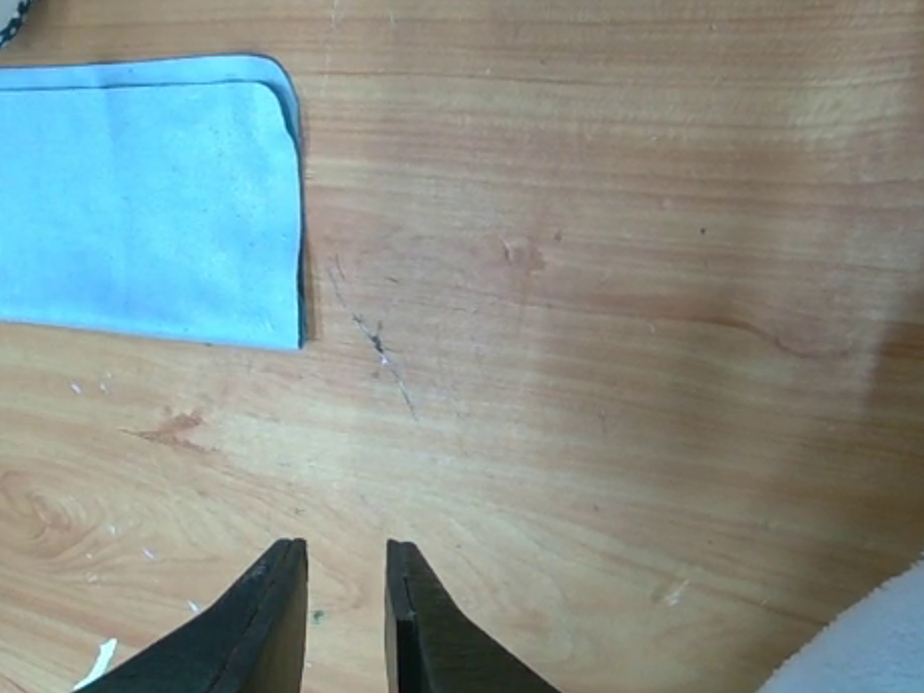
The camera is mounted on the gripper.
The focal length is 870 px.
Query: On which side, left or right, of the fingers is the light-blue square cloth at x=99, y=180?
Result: Left.
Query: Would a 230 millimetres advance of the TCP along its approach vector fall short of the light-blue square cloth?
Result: No.
